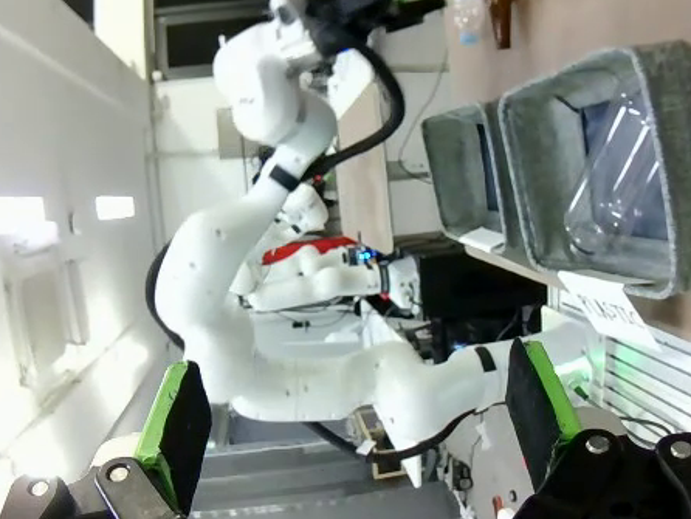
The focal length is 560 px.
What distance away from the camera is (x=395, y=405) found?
0.790 meters

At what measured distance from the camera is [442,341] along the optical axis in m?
1.636

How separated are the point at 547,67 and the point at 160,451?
773mm

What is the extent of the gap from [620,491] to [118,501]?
0.298 feet

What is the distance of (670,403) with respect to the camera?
604mm

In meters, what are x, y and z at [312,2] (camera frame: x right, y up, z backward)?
(-0.041, 0.324, -0.663)

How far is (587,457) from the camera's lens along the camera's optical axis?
0.096 metres

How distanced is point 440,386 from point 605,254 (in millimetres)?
304

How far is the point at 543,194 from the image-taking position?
0.650 m

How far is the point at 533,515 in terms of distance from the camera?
0.084 m

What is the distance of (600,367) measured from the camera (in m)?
0.776

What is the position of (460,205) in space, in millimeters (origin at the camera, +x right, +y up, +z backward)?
(191, 89, -919)

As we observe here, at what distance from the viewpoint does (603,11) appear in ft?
1.865

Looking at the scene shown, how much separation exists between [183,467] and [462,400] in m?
0.720

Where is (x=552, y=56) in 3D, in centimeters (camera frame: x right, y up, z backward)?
(28.9, 27.8, -71.5)

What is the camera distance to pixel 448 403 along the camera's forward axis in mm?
783
